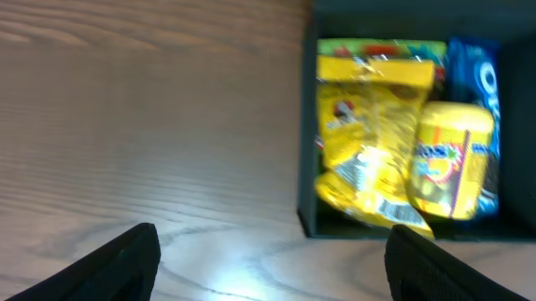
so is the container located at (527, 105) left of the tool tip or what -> No
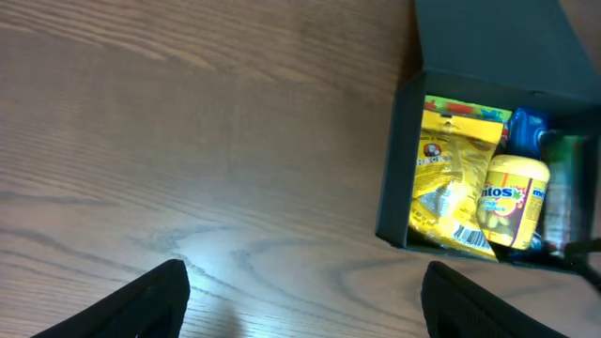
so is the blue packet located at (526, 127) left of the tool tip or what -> No
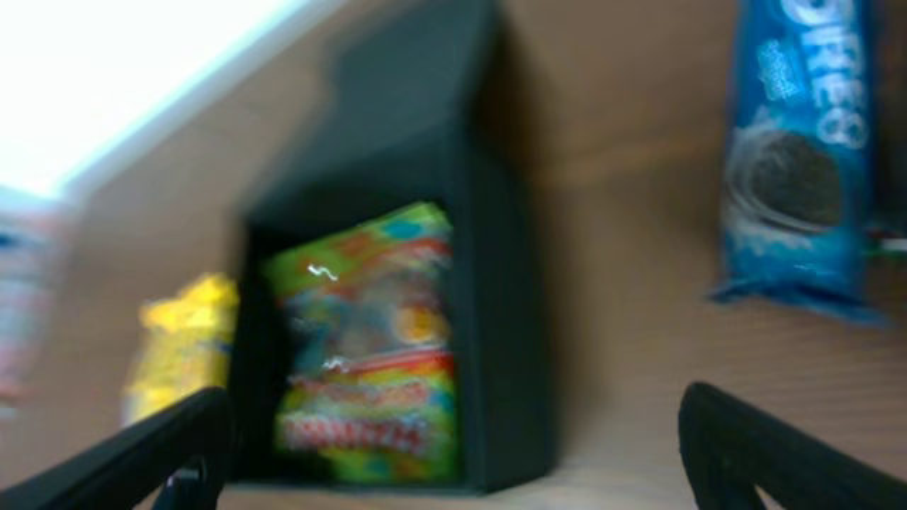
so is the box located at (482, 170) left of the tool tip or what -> No
